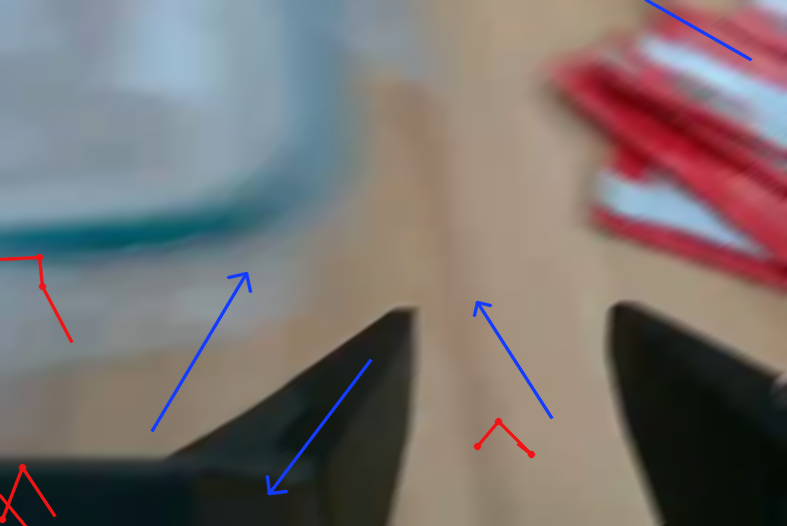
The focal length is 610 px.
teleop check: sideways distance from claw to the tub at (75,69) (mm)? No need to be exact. 153mm to the left
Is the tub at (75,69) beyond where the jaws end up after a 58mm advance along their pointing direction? yes
